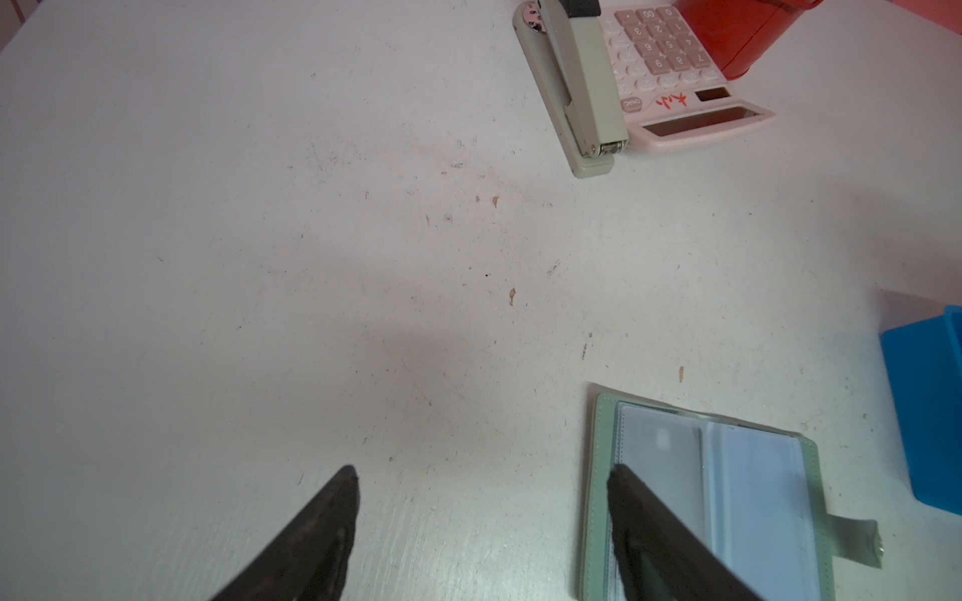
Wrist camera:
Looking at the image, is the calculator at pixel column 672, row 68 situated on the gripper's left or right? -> right
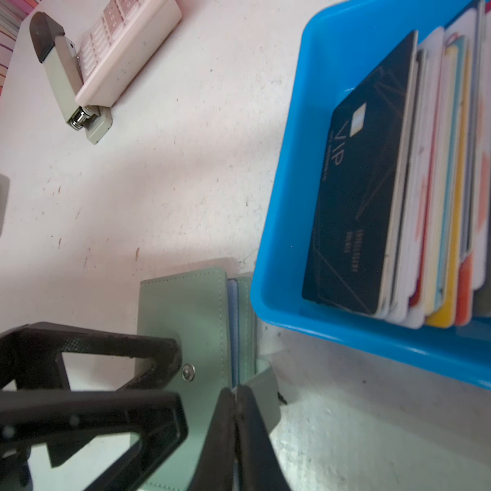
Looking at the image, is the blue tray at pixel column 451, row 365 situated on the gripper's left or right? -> right
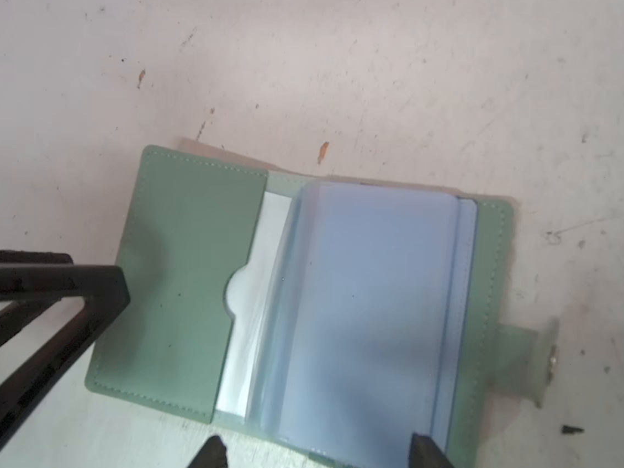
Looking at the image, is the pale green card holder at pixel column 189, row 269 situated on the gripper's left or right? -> left
